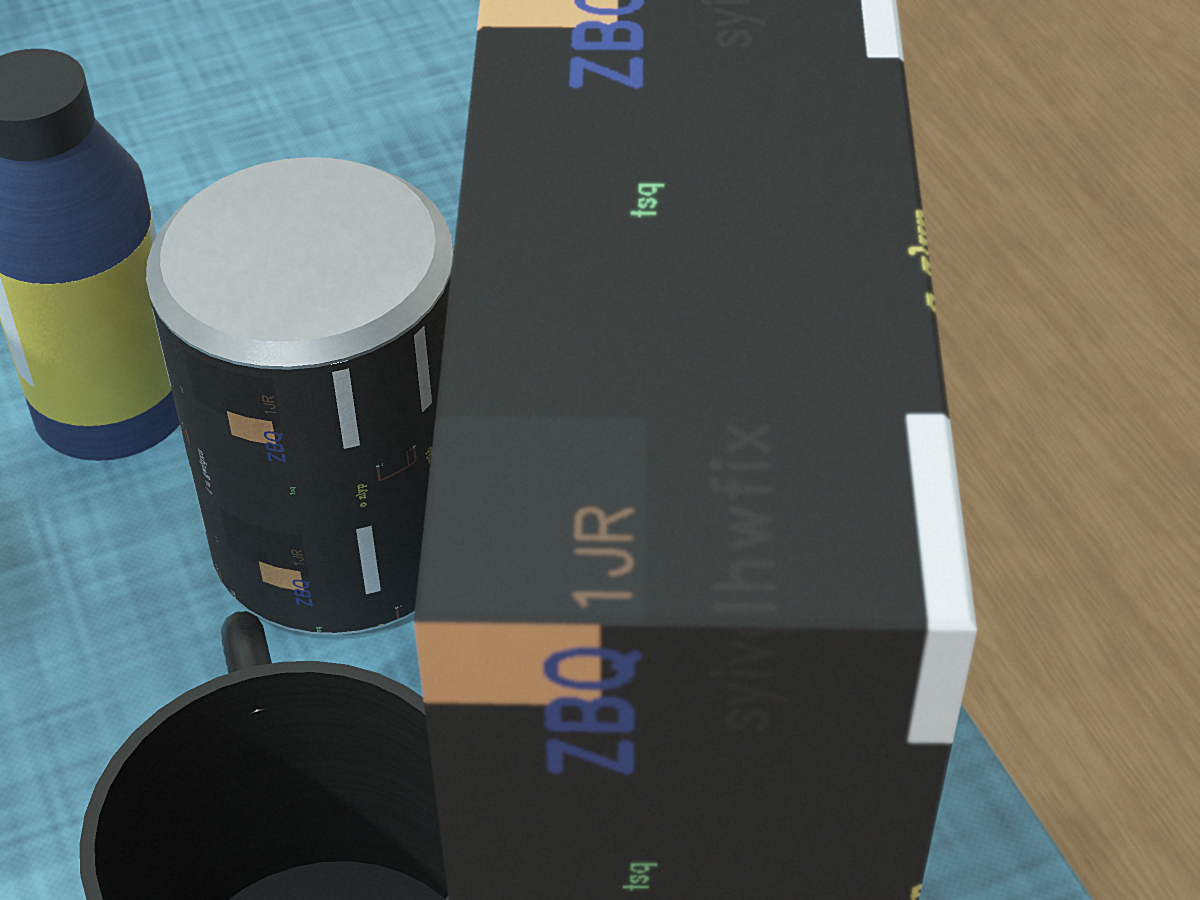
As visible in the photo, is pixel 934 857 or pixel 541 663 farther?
pixel 934 857

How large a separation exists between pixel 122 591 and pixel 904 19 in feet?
5.274

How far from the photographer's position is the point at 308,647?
54.0cm

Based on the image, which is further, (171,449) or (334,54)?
(334,54)

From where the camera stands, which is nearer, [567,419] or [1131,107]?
[567,419]

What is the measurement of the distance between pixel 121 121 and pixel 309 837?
0.309m

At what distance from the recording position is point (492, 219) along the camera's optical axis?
0.250 m

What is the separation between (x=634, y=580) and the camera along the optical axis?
21.2 cm

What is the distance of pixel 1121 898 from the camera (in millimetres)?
1357

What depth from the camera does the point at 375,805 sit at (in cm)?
46.9

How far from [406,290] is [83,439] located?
152 mm

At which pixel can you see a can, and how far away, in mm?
(308, 382), 466 mm

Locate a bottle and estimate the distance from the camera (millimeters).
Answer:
[76, 267], 532 millimeters

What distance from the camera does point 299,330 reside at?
464mm

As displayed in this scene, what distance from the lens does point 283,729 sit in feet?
1.470

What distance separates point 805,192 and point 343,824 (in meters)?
0.270

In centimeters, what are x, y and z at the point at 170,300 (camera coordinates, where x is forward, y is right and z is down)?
(47.2, -10.1, -3.5)

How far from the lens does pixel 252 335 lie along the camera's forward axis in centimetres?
46.3

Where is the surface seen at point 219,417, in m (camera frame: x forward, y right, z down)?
(0.482, -0.091, -0.008)
